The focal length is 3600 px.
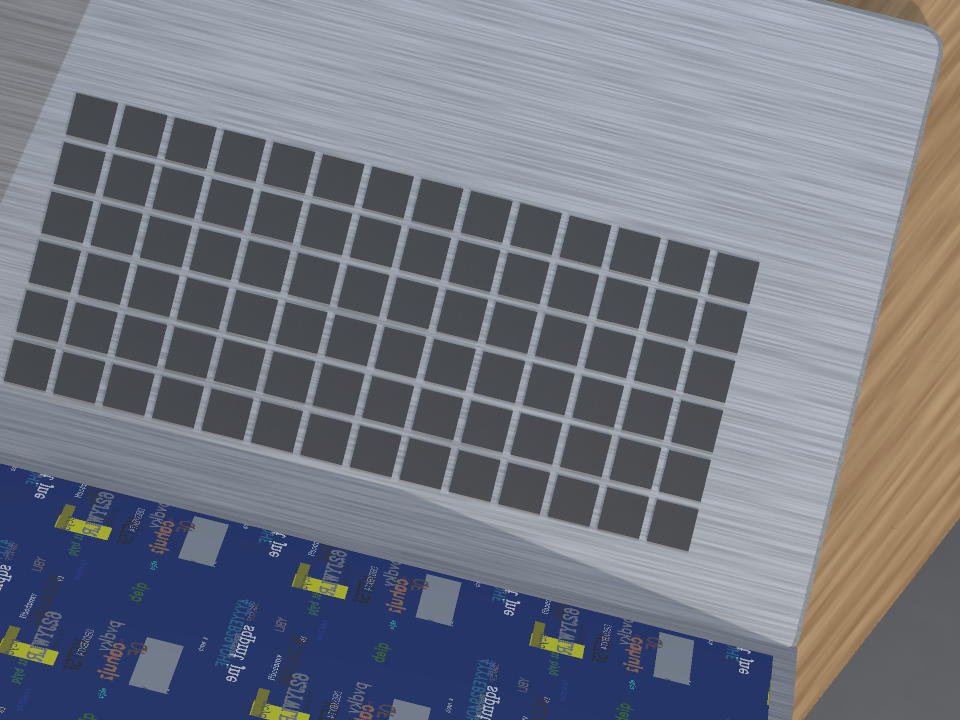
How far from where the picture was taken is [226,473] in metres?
1.341

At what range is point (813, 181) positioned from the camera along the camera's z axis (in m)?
1.344

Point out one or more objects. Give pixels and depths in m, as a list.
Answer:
- laptop (434,349): 1.341 m

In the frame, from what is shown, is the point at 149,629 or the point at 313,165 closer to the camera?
the point at 149,629

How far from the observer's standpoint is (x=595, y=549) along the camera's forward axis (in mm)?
1340

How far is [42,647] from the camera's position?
123.0cm

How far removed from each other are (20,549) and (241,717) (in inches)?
4.63

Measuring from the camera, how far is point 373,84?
1.345 m

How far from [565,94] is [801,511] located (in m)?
0.179

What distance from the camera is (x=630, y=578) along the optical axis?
134.0cm

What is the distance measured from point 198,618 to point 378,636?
0.214ft

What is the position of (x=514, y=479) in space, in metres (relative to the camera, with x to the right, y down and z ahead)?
(0.013, 0.045, 1.340)

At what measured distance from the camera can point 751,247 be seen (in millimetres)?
1343

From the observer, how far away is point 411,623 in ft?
4.250

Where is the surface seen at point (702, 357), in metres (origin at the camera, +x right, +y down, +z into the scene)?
(0.083, -0.001, 1.341)

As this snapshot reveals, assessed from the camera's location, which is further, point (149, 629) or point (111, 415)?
point (111, 415)

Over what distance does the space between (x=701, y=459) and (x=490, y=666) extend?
122 mm

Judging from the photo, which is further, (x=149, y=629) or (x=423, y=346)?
(x=423, y=346)
